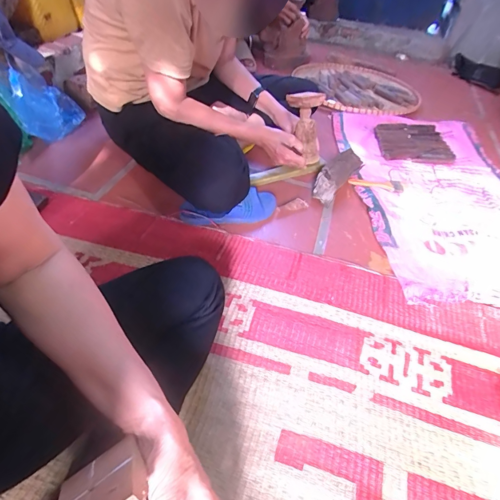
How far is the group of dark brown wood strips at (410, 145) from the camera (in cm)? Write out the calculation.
Edges: (378, 145), (449, 146)
Real size ≈ 22.7 cm
Apparent size = √((449 - 378)² + (146 - 145)²) = 71 px
Focal length ≈ 350 px
Distance from the camera = focal length · real size / apparent size = 350 · 22.7 / 71 = 111.9 cm
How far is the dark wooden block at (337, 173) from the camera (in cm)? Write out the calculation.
Edges: (354, 153), (314, 198)
Real size ≈ 15.8 cm
Apparent size = √((354 - 314)² + (198 - 153)²) = 60 px
Distance from the camera = focal length · real size / apparent size = 350 · 15.8 / 60 = 92.2 cm
